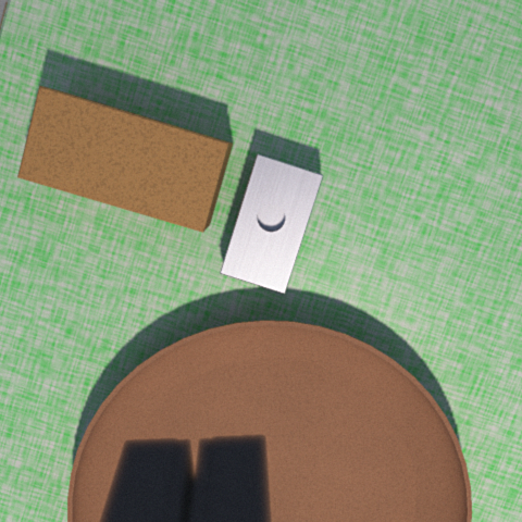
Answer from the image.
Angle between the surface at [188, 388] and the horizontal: 1 deg
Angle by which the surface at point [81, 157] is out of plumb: 90 deg
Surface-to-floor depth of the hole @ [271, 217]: 0.5 centimetres
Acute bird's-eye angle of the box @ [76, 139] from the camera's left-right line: 16 deg
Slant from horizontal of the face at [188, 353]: 37 deg
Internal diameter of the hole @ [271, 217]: 1.4 centimetres
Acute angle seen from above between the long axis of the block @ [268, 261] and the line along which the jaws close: 70 deg
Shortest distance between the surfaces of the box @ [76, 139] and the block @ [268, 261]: 1.3 centimetres
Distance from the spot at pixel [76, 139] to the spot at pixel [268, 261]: 10.7 centimetres
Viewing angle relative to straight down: 9 deg
